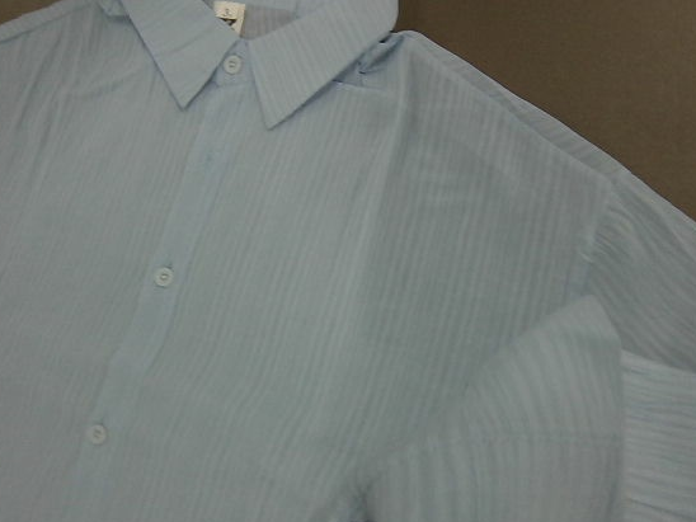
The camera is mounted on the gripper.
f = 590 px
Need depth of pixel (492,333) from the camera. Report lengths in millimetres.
320

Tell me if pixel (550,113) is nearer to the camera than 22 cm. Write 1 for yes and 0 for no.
0

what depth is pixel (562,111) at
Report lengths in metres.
0.333

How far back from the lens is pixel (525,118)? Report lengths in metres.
0.335

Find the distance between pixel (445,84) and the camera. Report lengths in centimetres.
34.9

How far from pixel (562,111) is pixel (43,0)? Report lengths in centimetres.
39.3

